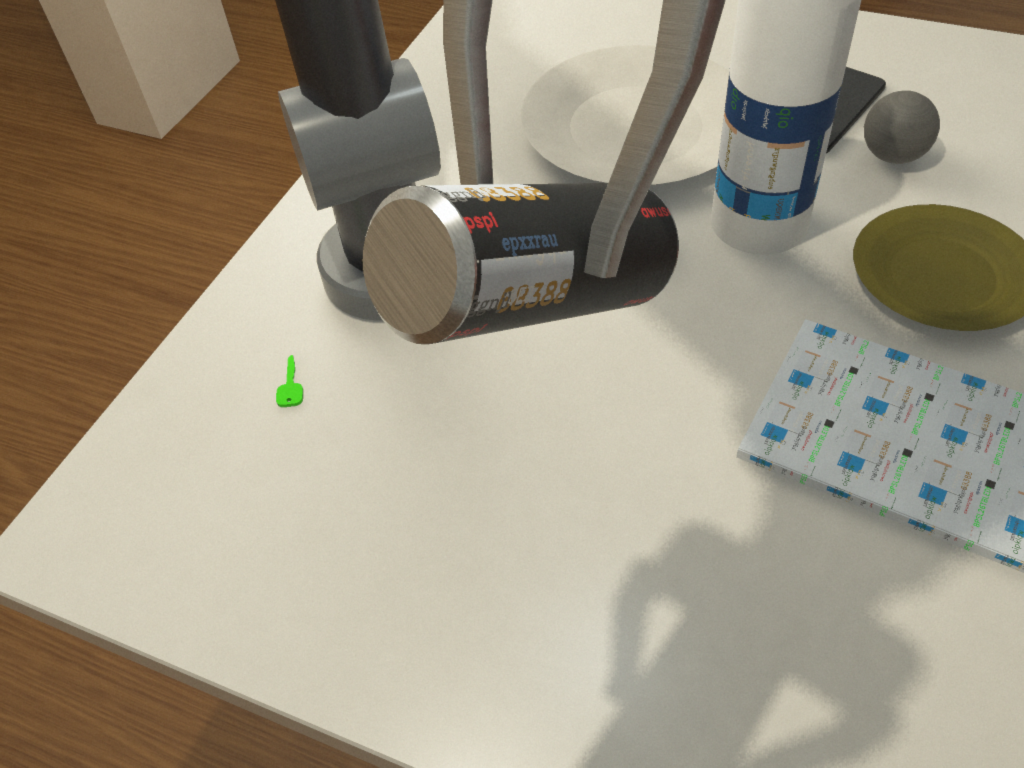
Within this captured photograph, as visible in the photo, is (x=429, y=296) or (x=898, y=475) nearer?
(x=429, y=296)

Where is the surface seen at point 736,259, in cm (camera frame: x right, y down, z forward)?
(19.9, -11.1, 86.3)

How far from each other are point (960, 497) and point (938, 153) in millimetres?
405

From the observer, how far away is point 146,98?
7.039 feet

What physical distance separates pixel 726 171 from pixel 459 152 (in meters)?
0.496

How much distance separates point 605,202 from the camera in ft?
1.124

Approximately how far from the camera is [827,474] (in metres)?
0.703

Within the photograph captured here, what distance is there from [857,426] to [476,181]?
17.97 inches

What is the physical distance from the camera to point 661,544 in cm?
68.8

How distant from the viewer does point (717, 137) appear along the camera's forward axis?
0.957 meters

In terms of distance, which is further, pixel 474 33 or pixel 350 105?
pixel 350 105

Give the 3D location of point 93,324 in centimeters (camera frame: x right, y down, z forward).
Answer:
(-80.4, -11.4, 186.7)

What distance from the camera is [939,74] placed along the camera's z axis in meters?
1.016

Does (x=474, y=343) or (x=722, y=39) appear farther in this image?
(x=722, y=39)

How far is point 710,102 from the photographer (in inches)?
39.18

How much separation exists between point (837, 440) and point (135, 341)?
1.467 metres

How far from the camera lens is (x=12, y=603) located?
2.308 ft

